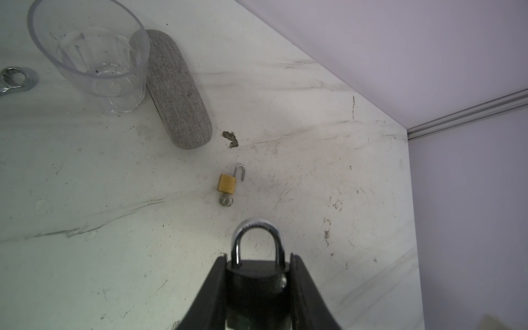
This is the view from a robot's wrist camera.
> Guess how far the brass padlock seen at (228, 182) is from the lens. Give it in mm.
280 millimetres, roughly.
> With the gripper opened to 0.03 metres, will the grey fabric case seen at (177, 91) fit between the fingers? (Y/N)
N
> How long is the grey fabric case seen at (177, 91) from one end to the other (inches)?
6.4 inches or so.
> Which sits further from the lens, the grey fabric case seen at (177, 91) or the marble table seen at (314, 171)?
The marble table is deeper.
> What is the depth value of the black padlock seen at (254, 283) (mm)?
The camera is 77 millimetres from the black padlock seen at (254, 283).
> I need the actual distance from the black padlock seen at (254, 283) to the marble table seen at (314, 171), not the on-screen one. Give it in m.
0.330 metres
